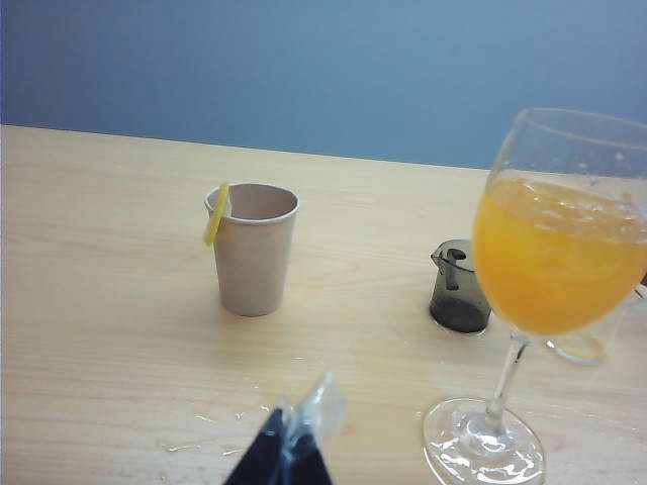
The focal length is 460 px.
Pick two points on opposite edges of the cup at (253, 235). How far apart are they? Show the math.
Physical size: about 11.2 cm
Edge pixels: (239, 314), (263, 184)
Size in the image = sqrt((263 - 239)^2 + (314 - 184)^2) = 132 px
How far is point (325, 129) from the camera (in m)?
0.780
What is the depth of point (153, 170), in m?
0.661
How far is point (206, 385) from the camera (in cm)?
31.2
